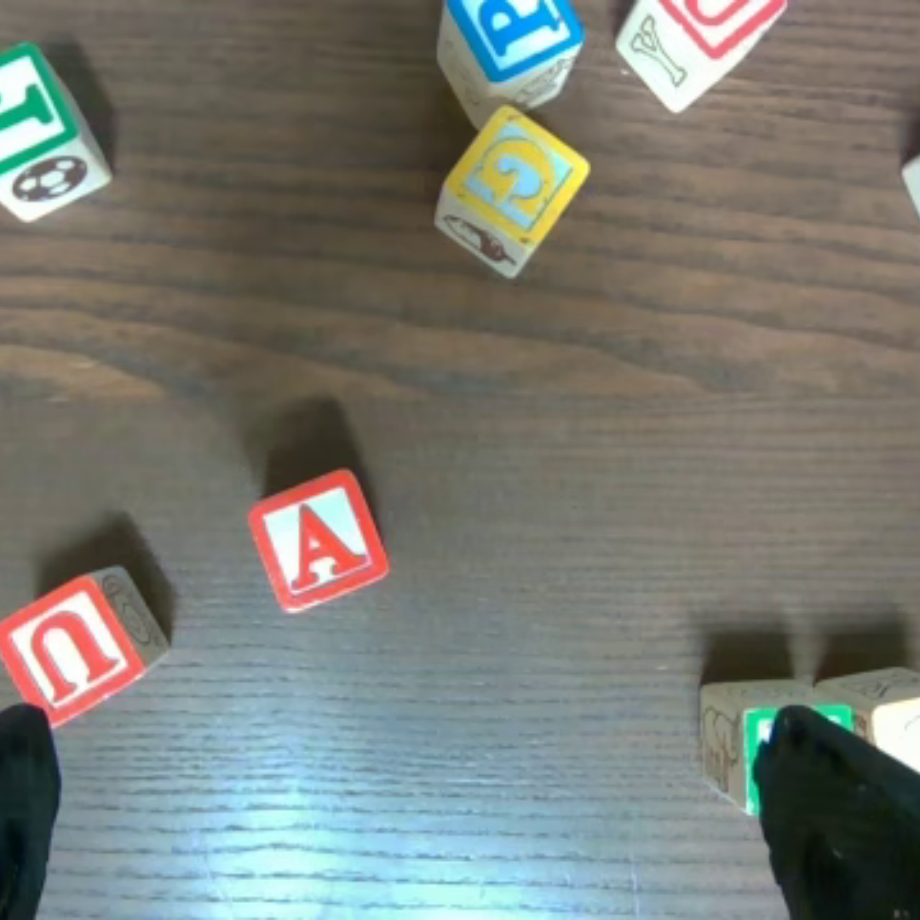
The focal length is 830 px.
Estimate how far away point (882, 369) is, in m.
0.257
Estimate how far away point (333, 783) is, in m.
0.243
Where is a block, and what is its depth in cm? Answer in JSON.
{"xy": [6, 106], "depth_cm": 21.7}
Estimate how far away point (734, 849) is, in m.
0.248
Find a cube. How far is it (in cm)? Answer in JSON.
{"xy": [517, 177], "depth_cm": 22.2}
